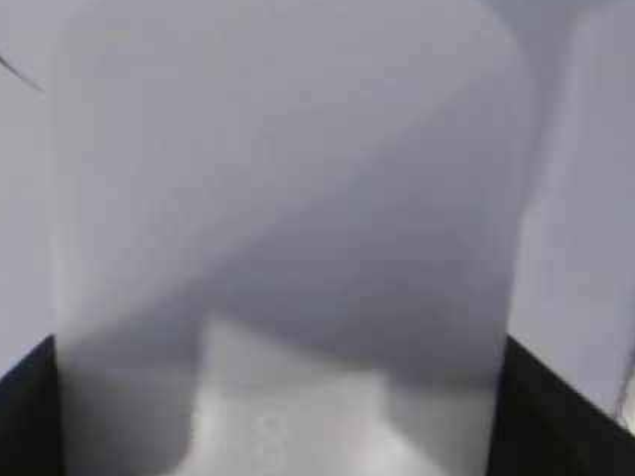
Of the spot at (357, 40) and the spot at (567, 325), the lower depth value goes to the spot at (357, 40).
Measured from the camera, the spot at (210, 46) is 9.3 centimetres away.
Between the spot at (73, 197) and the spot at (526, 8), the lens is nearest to the spot at (73, 197).
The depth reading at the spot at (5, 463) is 8.4 centimetres.
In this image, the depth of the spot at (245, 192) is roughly 9.7 centimetres.
